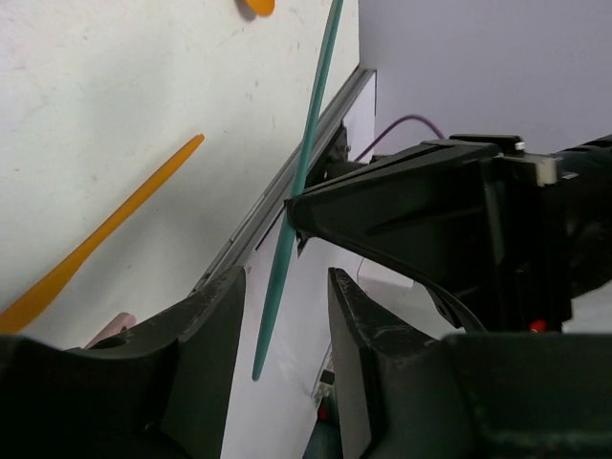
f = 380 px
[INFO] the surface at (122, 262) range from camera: 9.6 inches
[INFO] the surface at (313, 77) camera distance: 18.3 inches
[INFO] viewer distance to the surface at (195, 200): 11.8 inches
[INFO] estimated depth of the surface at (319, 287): 26.6 inches
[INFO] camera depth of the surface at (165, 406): 2.5 inches
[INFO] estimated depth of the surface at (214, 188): 12.6 inches
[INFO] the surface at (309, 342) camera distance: 27.0 inches
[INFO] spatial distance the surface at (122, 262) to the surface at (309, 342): 19.5 inches
